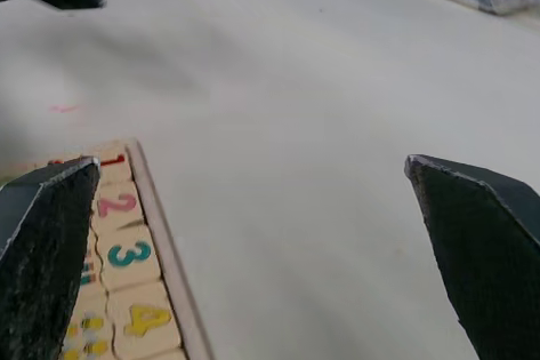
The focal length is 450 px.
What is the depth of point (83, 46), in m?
0.41
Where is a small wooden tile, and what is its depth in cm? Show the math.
Position in the image: (139, 310)
Edge pixels: (131, 288), (151, 356)
Size in the image = √((151 - 131)² + (356 - 288)²) = 71 px
Actual size ≈ 3.3 cm
Depth = focal length · actual size / size in the image = 450 · 3.3 / 71 = 20.9 cm
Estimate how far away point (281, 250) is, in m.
0.23
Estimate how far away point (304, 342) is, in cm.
19.3
